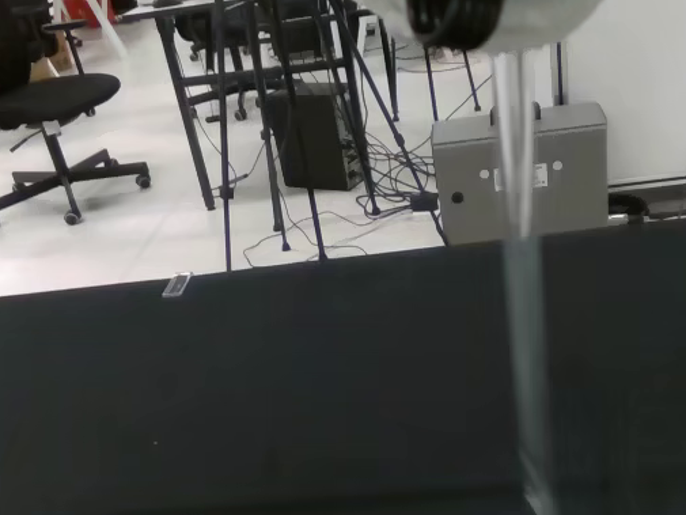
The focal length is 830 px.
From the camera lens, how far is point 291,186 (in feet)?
10.66

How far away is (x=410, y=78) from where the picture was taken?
447.7cm

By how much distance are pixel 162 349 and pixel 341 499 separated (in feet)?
0.86

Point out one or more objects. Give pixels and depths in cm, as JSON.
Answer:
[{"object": "rod", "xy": [527, 336], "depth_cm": 59.6}]

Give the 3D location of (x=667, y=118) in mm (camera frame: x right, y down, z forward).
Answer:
(911, -390, 2315)

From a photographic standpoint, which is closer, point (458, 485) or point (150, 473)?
point (458, 485)

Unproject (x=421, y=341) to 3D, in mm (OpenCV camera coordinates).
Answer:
(60, 65, 632)

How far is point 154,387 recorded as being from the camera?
2.107 feet

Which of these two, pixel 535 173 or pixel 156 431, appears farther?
pixel 535 173

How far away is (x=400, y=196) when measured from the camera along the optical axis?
294.7cm

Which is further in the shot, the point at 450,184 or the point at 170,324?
the point at 450,184

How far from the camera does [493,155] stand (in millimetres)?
2141

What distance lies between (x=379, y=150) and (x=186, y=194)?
0.80 m

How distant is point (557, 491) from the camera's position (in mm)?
462

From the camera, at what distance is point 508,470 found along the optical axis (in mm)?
484

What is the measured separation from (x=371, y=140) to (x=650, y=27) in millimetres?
1416

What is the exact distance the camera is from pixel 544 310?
0.64 meters
